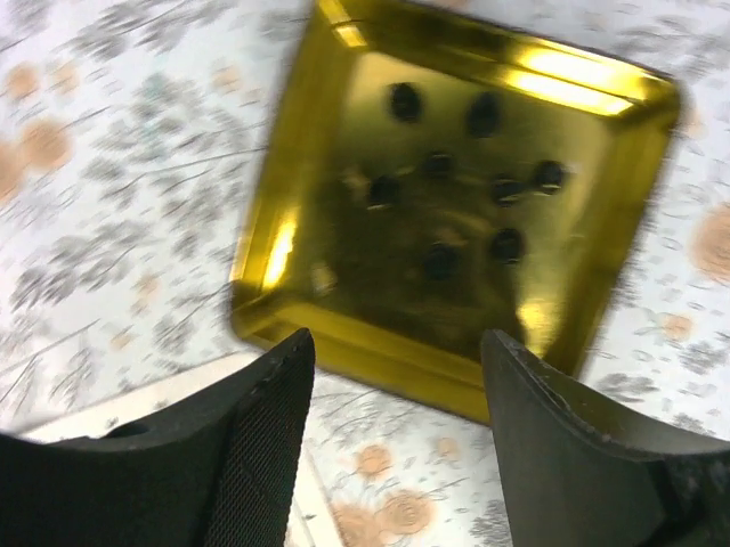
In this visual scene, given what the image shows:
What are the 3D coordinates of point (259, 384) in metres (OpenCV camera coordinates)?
(-0.020, 0.022, 0.098)

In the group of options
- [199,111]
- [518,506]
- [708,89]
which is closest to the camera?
[518,506]

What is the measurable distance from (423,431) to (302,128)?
7.20 inches

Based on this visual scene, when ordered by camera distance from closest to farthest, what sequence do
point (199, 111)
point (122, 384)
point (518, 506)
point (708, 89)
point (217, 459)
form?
1. point (217, 459)
2. point (518, 506)
3. point (708, 89)
4. point (199, 111)
5. point (122, 384)

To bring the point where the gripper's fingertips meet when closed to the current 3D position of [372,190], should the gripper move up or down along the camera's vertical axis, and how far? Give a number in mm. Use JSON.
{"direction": "up", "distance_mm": 65}

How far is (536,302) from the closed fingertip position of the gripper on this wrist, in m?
0.142

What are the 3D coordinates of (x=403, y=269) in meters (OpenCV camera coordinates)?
(0.022, -0.002, 0.275)

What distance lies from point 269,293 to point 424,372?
0.326 feet

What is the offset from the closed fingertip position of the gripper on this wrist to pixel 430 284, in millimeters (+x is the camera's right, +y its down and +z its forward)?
(26, -14, 124)

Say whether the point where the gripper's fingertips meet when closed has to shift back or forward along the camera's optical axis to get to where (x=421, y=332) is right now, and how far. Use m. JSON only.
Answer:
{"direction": "forward", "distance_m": 0.130}

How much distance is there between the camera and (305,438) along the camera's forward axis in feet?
0.991

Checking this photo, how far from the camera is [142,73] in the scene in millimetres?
289

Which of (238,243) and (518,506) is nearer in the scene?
(518,506)

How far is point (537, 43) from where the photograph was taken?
8.19 inches

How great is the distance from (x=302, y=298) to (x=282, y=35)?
144 millimetres

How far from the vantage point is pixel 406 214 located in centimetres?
27.0

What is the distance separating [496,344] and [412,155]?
0.518 ft

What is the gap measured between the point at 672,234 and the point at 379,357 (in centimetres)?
17.1

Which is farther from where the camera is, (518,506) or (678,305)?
(678,305)

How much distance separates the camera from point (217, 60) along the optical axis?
0.920 feet

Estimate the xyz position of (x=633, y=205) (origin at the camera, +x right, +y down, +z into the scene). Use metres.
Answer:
(0.128, -0.032, 0.225)

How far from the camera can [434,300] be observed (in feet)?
0.900

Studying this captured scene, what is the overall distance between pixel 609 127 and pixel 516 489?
8.15 inches

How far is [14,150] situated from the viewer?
31.1 centimetres

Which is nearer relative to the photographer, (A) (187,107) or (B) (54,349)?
(A) (187,107)

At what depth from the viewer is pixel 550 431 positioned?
0.080m

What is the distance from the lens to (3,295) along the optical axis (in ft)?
1.070
